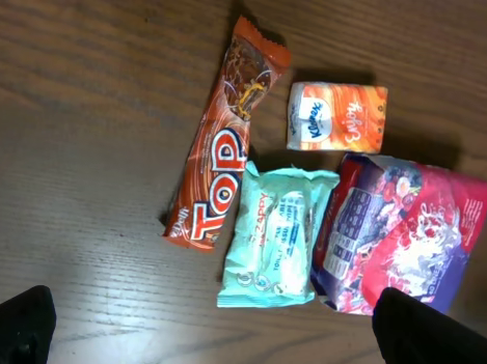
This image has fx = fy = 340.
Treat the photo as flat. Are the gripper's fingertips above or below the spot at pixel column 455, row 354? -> Above.
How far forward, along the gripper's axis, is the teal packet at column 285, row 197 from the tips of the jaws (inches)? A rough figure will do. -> 6 in.
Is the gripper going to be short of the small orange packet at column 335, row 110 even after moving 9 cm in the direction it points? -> Yes.
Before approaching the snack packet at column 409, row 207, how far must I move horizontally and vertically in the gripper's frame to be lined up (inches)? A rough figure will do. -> Right: 6 in, down: 2 in.
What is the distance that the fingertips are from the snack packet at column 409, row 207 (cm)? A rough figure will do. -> 22 cm.
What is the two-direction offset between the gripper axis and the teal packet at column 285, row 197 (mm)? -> Right: 56 mm, down: 48 mm.
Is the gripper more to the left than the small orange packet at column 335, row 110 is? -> Yes.
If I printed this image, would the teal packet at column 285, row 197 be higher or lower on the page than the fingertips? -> Higher.
